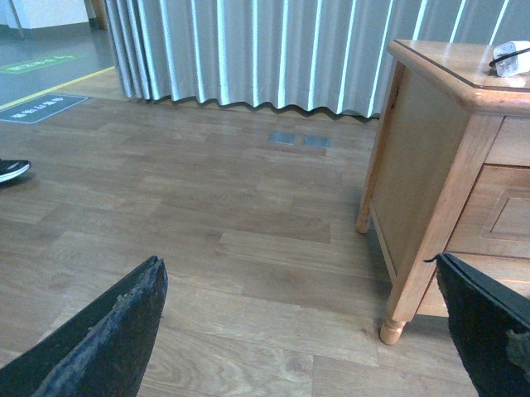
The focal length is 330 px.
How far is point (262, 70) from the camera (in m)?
1.76
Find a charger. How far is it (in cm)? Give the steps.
Location: (512, 59)
Endpoints: (510, 41), (510, 76)
Apparent span = 76 − 41 = 35 px
Real span ≈ 4.1 cm
Distance from the camera = focal length × real span / apparent span = 330 × 4.1 / 35 = 38.7 cm
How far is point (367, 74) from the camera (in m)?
1.68
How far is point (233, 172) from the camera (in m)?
1.26
